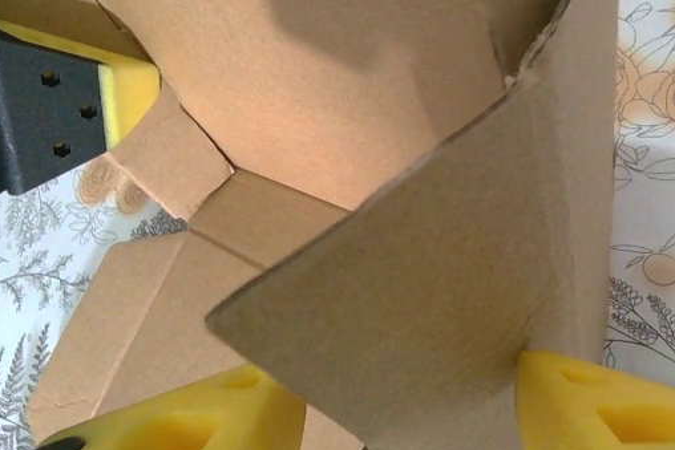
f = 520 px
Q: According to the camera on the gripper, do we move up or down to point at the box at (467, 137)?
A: Up, in its own frame.
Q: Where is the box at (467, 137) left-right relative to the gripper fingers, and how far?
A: Maybe 0.006 m to the right.
